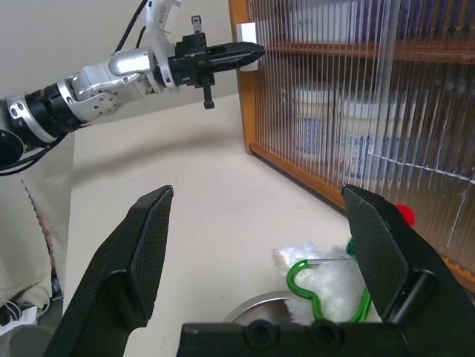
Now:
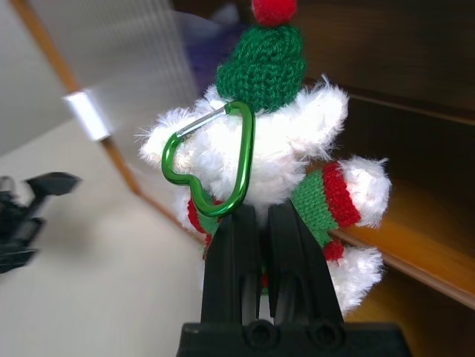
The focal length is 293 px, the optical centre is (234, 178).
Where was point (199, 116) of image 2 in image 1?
moved
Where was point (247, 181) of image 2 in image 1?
moved
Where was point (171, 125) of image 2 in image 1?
moved
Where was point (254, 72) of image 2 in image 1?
moved
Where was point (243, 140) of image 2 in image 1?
moved
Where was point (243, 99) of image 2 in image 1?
moved
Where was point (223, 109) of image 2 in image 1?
moved
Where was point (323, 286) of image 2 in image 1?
on the gripper
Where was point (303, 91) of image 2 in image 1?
moved
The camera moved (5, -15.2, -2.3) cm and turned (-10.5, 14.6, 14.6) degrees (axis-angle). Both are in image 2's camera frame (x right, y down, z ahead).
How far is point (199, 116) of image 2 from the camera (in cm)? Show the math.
In image 1: it moved, so can't triangulate
Estimated depth ≈ 10.5 cm
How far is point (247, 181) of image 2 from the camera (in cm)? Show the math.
In image 1: it moved, so can't triangulate
Estimated depth ≈ 8.8 cm
